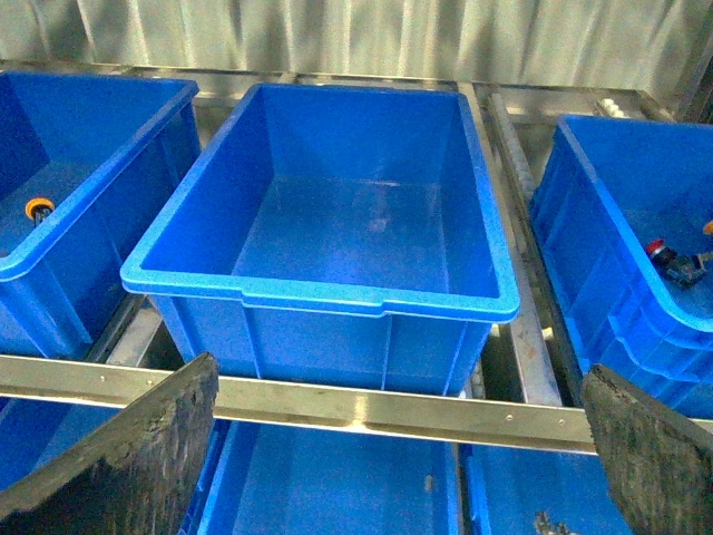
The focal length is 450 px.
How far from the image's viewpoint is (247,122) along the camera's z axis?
66.7 cm

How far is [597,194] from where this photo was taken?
50.6 centimetres

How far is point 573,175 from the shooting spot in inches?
23.24

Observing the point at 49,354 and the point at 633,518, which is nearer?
the point at 633,518

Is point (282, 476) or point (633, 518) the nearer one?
point (633, 518)

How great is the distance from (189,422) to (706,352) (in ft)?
1.547

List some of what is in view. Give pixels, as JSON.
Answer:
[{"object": "orange-capped button", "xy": [40, 204]}, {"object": "steel rail", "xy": [368, 405]}]

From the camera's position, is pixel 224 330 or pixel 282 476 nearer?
pixel 224 330

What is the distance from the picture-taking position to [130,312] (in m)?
0.532

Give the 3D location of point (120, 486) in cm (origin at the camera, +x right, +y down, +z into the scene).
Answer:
(-3.6, 3.2, 6.7)

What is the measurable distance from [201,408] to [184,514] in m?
0.021

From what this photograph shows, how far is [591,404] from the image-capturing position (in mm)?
98

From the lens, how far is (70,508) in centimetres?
6.1

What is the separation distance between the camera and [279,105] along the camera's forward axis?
0.777 m

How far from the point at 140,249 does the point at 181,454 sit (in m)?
0.386

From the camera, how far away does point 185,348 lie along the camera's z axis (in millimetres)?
468

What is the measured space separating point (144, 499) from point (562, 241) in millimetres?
620

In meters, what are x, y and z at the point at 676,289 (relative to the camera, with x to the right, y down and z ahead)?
(0.465, 0.022, 0.638)
